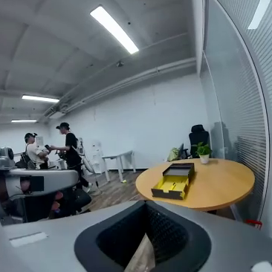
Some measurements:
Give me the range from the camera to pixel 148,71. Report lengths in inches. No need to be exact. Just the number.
105
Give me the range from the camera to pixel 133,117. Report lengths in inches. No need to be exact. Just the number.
140
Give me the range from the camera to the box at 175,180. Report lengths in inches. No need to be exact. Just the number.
30
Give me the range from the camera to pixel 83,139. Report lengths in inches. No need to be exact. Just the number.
181
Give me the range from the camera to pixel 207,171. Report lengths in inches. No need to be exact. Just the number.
32
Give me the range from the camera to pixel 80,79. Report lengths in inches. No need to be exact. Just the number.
153
